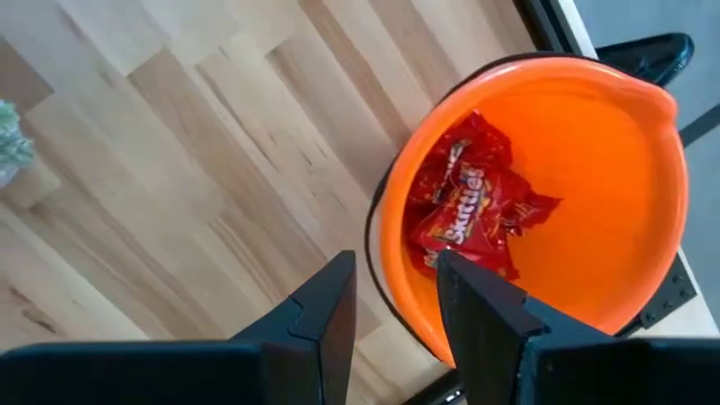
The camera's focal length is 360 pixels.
Sweeping your eyes across from the left edge, would the orange bucket located at column 608, row 169 be seen before or after the midpoint?
Answer:
after
Suppose a fan blew on the orange bucket located at column 608, row 169 from the side that faces away from the centre of the picture. Which way would it get pushed, right or left?
Answer:
left
